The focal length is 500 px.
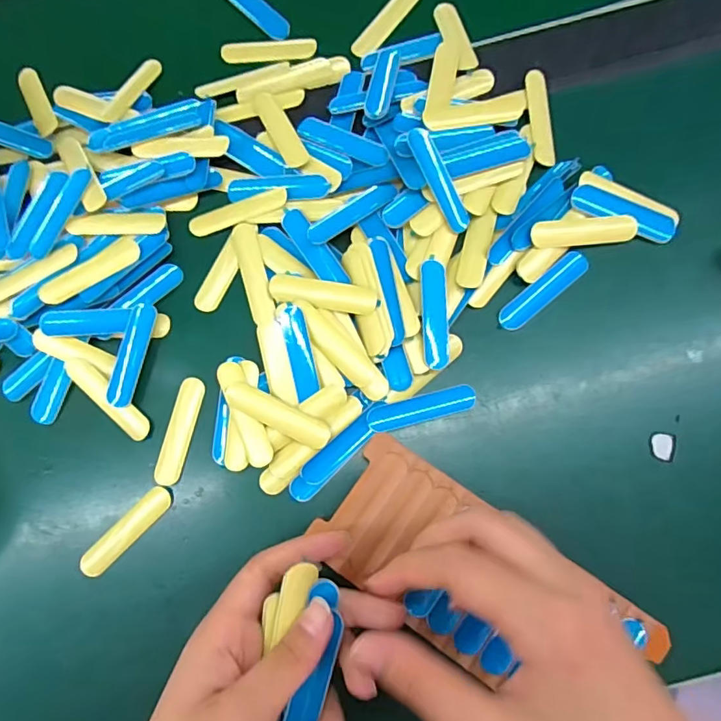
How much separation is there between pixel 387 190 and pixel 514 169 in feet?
0.251

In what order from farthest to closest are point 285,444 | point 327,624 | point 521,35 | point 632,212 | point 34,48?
point 34,48 > point 521,35 > point 632,212 > point 285,444 > point 327,624

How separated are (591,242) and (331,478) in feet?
0.671

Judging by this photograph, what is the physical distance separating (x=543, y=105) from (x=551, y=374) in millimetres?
166

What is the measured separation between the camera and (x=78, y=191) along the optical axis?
1.003 feet

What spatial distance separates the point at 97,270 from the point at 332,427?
0.565ft

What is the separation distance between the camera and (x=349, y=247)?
29.9 cm

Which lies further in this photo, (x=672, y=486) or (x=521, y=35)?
(x=521, y=35)

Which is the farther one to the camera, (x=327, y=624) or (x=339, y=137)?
(x=339, y=137)

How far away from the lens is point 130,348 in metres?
0.285

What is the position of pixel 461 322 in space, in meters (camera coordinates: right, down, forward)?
(0.058, -0.021, 0.301)

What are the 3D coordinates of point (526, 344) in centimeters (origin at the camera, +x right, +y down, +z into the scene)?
(9.6, -0.9, 30.2)

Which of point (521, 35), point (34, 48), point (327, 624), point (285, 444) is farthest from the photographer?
point (34, 48)

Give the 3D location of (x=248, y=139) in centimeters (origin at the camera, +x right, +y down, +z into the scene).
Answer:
(-7.1, -13.7, 32.1)

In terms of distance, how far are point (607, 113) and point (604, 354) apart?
0.149 metres

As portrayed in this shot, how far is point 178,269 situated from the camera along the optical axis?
305mm

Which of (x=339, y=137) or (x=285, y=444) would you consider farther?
(x=339, y=137)

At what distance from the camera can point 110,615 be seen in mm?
264

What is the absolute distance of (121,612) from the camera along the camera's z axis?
26.5 centimetres

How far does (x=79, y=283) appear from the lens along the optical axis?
0.973 feet

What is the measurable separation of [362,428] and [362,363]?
3.7 centimetres

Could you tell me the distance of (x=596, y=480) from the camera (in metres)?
0.286

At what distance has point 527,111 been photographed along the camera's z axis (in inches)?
12.81
